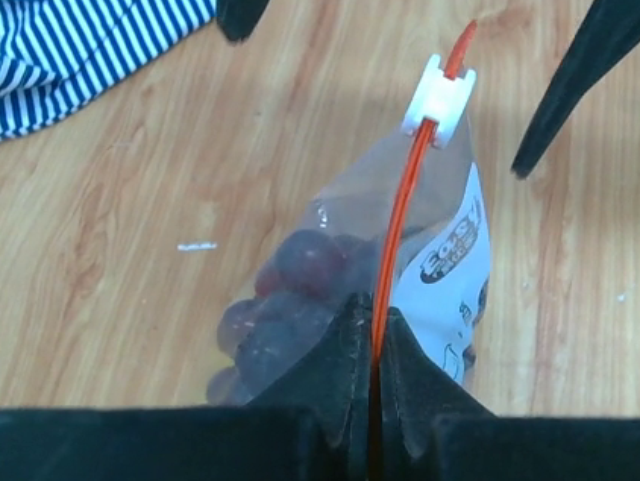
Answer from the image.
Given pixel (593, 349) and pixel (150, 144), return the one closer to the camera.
Weighing pixel (593, 349) against pixel (150, 144) for camera distance, the nearer is pixel (593, 349).

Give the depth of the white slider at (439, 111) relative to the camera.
The estimated depth of the white slider at (439, 111) from the camera is 108 millimeters.

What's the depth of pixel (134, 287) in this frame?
The depth at pixel (134, 287) is 400 millimeters.

